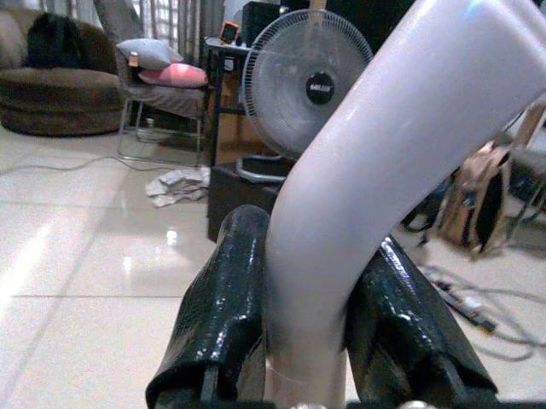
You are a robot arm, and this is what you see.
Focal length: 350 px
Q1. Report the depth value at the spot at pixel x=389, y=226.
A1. It's about 2.5 inches away.

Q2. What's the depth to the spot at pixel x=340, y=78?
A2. I'd say 40.1 inches.

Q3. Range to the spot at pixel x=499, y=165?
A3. It's 52.5 inches away.

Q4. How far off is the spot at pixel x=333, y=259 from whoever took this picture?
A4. Depth: 2.4 inches.

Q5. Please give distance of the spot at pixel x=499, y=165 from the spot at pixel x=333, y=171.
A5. Roughly 60.6 inches in a straight line.

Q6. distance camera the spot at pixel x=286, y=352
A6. Approximately 3.0 inches.

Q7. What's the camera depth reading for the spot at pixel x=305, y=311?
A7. Approximately 2.7 inches.

